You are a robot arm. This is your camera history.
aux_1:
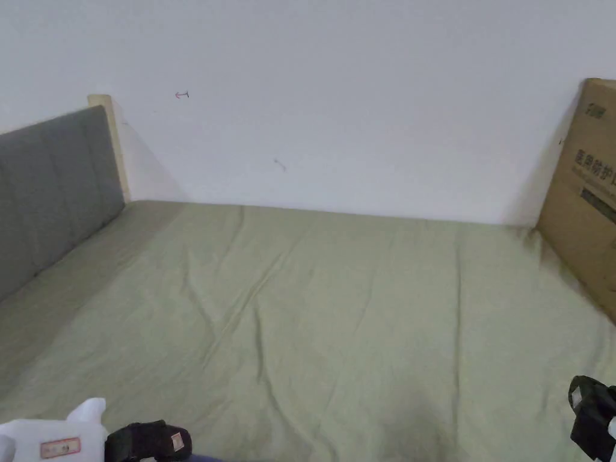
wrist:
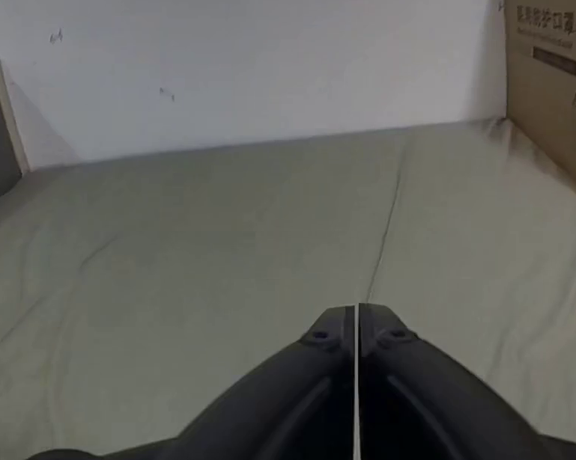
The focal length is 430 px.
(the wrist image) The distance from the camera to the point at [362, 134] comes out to 105.9 cm.
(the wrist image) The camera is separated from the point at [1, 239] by 83.0 cm.
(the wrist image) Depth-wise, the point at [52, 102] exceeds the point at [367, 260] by 57.4 cm.
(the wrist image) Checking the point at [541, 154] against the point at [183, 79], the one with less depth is the point at [541, 154].
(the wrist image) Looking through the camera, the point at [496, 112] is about 103.5 cm away.
